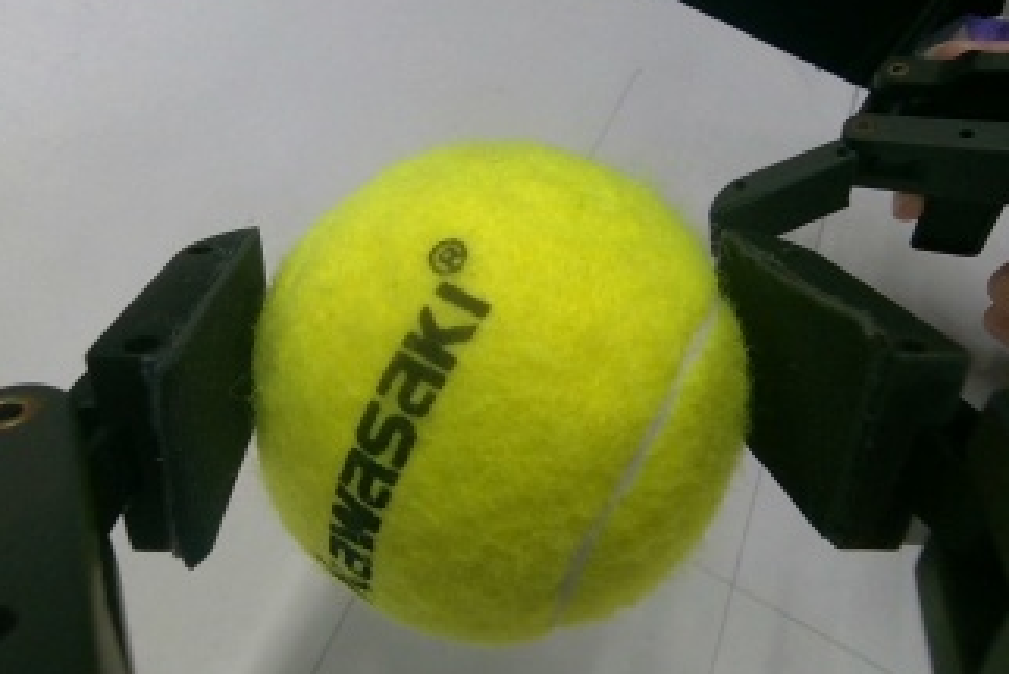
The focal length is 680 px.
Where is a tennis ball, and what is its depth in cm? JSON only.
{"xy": [502, 390], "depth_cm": 6.1}
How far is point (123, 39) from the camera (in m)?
0.242
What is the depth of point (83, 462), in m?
0.064
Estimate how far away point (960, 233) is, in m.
0.190
